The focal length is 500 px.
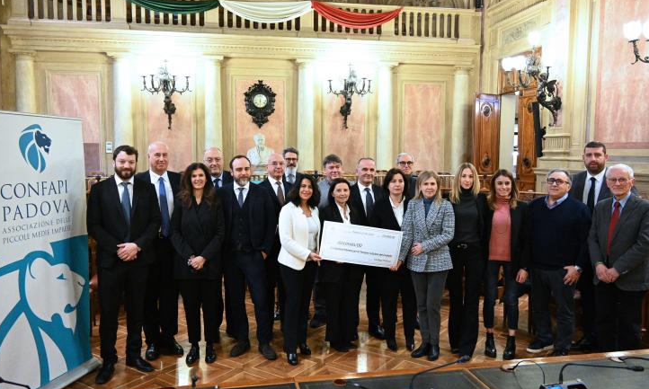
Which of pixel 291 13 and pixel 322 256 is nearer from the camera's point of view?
pixel 322 256

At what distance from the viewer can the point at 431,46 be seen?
406 inches

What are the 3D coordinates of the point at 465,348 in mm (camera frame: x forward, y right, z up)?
(3936, 1115, -1219)

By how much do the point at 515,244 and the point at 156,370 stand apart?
292 cm

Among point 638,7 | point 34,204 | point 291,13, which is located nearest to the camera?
point 34,204

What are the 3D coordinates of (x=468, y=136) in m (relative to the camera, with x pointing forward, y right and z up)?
(10.70, 3.10, 1.26)

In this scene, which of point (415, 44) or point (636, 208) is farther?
point (415, 44)

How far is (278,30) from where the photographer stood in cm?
1006

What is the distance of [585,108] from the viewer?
744 centimetres

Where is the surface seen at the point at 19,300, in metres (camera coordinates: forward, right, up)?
(3.12, -1.92, -0.67)

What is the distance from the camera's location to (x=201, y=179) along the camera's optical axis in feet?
12.4

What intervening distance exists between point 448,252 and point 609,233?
1.17 metres

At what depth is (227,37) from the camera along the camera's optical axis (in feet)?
31.7

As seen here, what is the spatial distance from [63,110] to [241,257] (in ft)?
24.1

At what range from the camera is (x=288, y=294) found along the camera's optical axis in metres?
3.87

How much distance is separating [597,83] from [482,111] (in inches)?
110

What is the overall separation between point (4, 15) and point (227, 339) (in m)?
8.25

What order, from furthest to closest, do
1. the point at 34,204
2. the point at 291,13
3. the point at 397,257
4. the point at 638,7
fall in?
1. the point at 291,13
2. the point at 638,7
3. the point at 397,257
4. the point at 34,204

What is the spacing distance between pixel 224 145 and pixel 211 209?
655 cm

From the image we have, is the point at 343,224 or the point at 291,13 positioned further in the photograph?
the point at 291,13

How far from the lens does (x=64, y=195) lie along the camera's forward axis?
3498mm

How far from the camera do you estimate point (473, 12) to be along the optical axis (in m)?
10.4

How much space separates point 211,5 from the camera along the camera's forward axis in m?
9.31
